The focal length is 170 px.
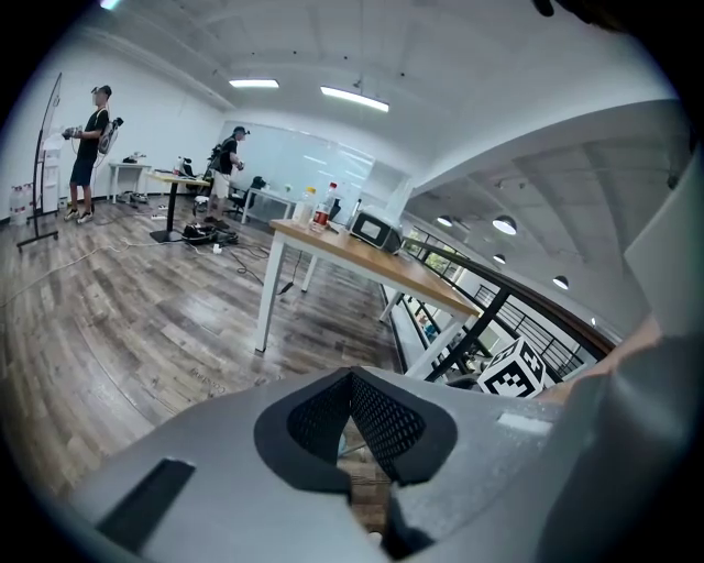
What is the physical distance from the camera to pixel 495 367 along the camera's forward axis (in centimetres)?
17.8

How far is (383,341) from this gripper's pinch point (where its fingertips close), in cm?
154.6

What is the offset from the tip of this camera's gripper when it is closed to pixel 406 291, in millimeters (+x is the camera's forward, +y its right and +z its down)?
(578, 223, -17)

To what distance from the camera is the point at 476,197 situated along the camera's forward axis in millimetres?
4166

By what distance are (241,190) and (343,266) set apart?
411.5 cm

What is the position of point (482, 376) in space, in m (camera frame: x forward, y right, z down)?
(0.188, 0.190, 0.136)

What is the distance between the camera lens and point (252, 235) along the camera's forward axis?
8.584 feet

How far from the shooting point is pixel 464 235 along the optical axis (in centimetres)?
561.1

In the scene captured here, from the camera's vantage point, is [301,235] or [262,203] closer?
[301,235]

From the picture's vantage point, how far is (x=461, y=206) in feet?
16.69

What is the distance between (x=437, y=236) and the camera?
5.90 meters

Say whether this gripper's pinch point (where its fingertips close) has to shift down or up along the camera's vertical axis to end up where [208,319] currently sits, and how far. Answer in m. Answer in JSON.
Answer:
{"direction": "down", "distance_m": 0.186}

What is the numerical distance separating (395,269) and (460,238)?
666.5 centimetres

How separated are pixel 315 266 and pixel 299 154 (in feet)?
11.27

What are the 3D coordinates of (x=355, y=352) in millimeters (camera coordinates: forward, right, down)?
(1267, 30, 550)

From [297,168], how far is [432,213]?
16.058ft

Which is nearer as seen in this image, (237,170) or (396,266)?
(396,266)

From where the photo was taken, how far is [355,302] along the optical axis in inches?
79.98

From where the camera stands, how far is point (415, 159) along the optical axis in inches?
124.61

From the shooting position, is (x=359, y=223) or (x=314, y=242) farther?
(x=359, y=223)

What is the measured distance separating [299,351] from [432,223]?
6.44 metres

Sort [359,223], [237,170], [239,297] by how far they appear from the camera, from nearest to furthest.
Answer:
[359,223]
[239,297]
[237,170]

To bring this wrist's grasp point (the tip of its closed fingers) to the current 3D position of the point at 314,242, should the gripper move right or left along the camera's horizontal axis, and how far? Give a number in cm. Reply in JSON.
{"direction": "left", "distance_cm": 15.4}

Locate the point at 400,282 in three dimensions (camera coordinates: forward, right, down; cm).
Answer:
(65.6, 19.7, -0.6)

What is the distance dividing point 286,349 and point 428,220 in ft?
21.13

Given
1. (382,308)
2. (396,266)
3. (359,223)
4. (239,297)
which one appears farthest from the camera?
(382,308)

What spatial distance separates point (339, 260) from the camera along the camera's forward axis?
653 millimetres
